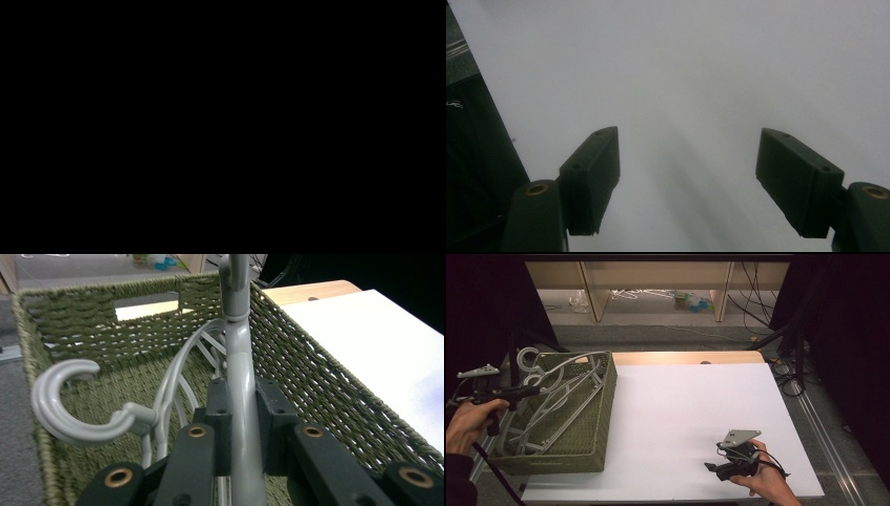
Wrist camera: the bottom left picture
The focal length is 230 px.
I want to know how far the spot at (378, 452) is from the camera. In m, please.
Estimated at 0.221 m.

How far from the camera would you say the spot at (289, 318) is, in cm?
26.5 cm from the camera.

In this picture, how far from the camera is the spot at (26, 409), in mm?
Depth: 928 mm.

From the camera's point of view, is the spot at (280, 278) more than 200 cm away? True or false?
false

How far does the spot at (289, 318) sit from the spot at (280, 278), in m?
That's roughly 1.445 m.

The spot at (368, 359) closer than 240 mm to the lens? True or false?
false

